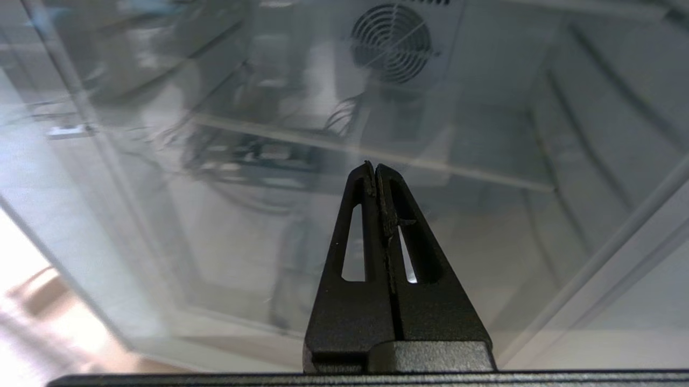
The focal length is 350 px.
distance from camera to the spot at x=37, y=342: 34.9 cm
the spot at x=58, y=337 camera depth: 35.2 cm
estimated depth of the spot at x=69, y=313: 36.9 cm
line length the spot at x=37, y=342 to the spot at x=75, y=343: 3.7 cm
d(the spot at x=69, y=313, the spot at x=58, y=337): 2.5 cm
depth of the spot at x=75, y=343: 34.9 cm
